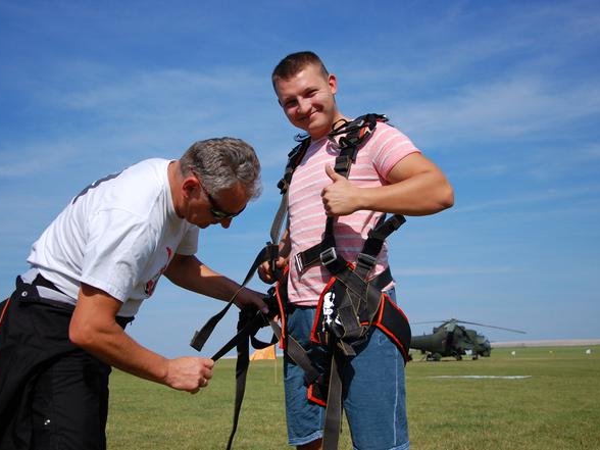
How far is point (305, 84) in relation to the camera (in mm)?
3887

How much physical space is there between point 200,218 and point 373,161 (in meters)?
1.02

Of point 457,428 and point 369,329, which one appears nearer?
point 369,329

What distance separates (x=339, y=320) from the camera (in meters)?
3.45

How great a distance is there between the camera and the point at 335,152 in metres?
3.90

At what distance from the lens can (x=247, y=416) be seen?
12.4 metres

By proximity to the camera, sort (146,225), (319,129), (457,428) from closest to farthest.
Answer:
1. (146,225)
2. (319,129)
3. (457,428)

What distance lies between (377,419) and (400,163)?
1.37 meters

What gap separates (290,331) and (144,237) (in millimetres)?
1191

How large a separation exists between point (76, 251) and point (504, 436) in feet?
27.1

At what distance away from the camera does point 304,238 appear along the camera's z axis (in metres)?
3.85

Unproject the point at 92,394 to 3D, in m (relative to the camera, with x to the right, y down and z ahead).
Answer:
(-1.09, 0.89, 3.44)

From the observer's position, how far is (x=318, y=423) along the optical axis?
153 inches

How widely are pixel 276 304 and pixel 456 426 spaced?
7.80 metres

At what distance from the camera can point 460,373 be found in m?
30.1

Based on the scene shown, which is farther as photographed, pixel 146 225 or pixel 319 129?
pixel 319 129

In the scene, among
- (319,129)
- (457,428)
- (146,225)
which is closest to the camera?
(146,225)

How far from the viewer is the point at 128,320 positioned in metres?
3.72

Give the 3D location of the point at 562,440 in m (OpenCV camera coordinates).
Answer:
(3.80, 3.11, 9.42)

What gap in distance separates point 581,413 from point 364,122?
11.1m

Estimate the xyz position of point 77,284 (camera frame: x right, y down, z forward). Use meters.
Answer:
(-1.17, 0.31, 3.44)

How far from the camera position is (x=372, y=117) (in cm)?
377
